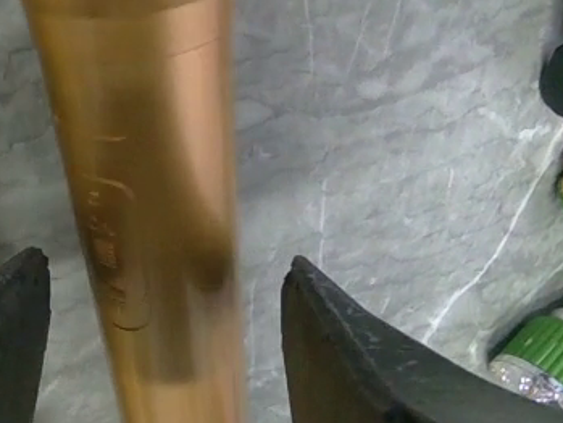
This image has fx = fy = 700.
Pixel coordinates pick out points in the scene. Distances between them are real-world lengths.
Measured point to point, the point at column 494, row 79 and the point at column 304, row 107 are 0.07 metres apart.
Measured point to point, the point at column 534, row 83 and the point at column 360, row 376 are 0.17 metres apart.
Measured point to point, the point at column 518, row 422 and the point at column 557, row 322 are 0.21 metres apart.
